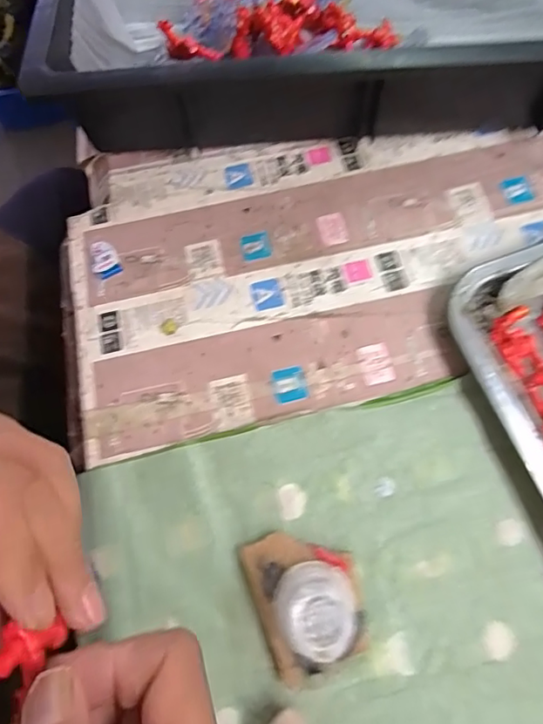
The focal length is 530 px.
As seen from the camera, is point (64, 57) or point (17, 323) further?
point (17, 323)

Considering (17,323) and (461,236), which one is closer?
(461,236)

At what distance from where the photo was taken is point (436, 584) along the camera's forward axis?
321 mm

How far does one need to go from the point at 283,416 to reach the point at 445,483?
0.315 ft

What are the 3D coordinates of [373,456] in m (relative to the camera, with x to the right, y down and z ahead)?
(0.056, 0.044, 0.334)

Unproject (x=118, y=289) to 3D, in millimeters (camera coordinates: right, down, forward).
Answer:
(-105, -55, 355)

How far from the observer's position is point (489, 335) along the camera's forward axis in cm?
34.1

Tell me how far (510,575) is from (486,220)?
210 millimetres

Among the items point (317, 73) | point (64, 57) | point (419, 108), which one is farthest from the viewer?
point (419, 108)

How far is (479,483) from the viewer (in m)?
0.332

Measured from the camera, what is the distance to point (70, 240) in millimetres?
365

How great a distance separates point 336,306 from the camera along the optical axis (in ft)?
1.157

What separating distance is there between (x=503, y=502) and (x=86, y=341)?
26.2 centimetres

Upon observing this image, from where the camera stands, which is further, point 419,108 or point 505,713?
point 419,108

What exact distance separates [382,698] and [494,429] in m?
0.145

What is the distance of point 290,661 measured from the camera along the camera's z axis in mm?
308

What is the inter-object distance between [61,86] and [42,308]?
214 mm

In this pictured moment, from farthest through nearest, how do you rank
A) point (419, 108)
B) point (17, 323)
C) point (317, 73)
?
point (17, 323) > point (419, 108) > point (317, 73)

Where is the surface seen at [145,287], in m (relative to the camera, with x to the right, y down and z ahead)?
(-0.087, -0.056, 0.355)

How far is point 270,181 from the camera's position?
1.220ft

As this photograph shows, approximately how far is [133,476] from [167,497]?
0.023 meters

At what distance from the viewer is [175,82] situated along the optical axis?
289mm

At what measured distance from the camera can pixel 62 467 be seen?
25.1 cm
